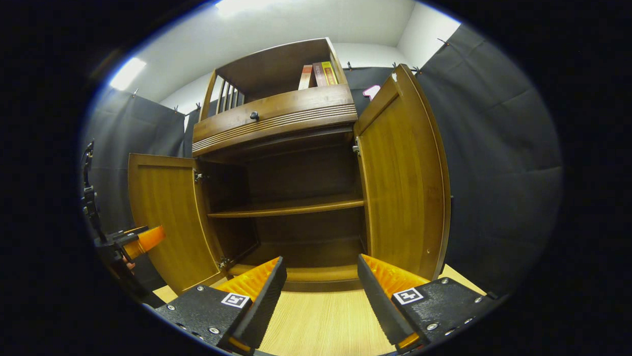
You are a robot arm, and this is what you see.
Say how far point column 413, row 252 is from point column 382, row 67.
[a] 422 mm [b] 1410 mm [c] 772 mm [d] 2577 mm
Answer: [b]
depth check: point column 382, row 67 vs point column 299, row 111, which is farther
[a] point column 299, row 111 [b] point column 382, row 67
Answer: [b]
Camera-to-point column 175, row 171 range?
[a] 623 mm [b] 376 mm [c] 137 mm [d] 227 mm
Answer: [b]
Is the distance from the camera to point column 403, row 137 greater than the distance to point column 281, row 163?
[a] Yes [b] No
Answer: [b]
From this vantage point, how far off is point column 345, row 189?
[a] 802 mm [b] 322 mm [c] 508 mm
Answer: [a]
What's the distance to point column 413, row 252 from the camera position?
[a] 175 mm [b] 343 mm
Answer: [a]
